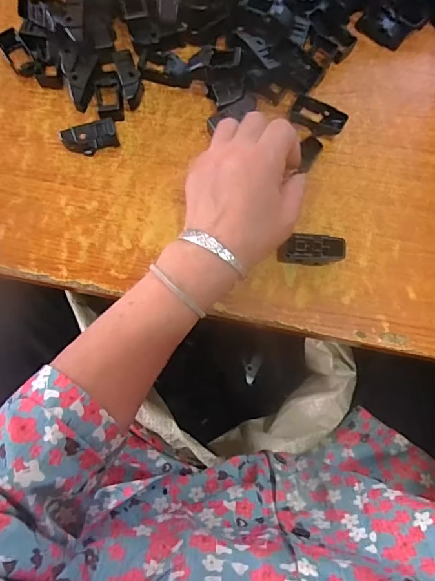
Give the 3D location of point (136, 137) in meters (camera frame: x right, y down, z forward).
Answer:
(-0.076, -0.142, 0.396)

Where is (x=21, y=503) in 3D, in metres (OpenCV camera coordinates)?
(-0.111, 0.121, 0.241)

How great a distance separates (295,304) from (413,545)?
0.185 meters

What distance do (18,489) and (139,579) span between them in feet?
0.278

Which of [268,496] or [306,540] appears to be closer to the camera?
[306,540]

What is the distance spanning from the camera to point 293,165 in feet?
1.174

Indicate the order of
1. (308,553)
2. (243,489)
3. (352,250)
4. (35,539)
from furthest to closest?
(352,250), (243,489), (308,553), (35,539)

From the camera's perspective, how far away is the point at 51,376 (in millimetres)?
281

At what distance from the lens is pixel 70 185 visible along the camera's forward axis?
0.386 meters

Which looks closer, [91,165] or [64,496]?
[64,496]

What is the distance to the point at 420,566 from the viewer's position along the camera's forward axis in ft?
0.832

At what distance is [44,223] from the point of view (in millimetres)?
378

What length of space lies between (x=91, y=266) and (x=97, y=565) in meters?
0.224

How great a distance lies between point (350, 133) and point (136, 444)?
0.362 metres

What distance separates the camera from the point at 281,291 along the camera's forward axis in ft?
1.194

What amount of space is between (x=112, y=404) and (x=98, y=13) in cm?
35.7

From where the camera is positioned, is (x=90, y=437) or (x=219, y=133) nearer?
(x=90, y=437)

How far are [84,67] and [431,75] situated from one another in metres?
0.327

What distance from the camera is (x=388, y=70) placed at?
408 mm

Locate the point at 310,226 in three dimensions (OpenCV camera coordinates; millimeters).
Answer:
(83, -57, 376)

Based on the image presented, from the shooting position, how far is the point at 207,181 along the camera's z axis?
0.323 m

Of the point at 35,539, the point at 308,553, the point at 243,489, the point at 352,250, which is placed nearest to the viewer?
the point at 35,539

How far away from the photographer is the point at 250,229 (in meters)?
0.312
